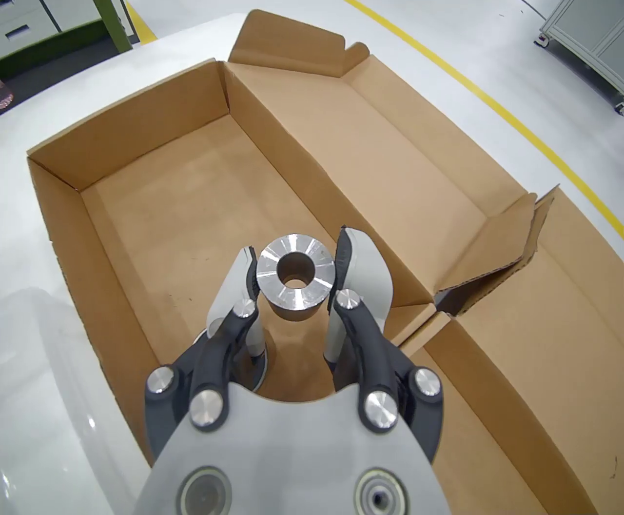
- which nearer point column 296, row 229 vs the metal bushing located at column 320, row 268: the metal bushing located at column 320, row 268
- straight-line distance point column 449, row 140 to the metal bushing located at column 320, row 268: 31 centimeters
- lens-to-point column 417, row 168 distance: 28 centimeters
- depth reading for point column 193, row 326: 21 centimeters
- depth to point column 368, row 143: 26 centimeters
